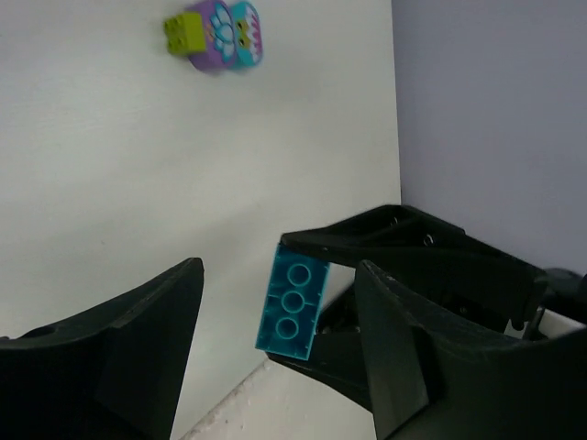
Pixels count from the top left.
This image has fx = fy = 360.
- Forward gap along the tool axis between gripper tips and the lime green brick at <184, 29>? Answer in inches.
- About 9.9 inches
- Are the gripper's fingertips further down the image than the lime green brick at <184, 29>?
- Yes
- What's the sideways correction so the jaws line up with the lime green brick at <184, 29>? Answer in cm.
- 8.9 centimetres left
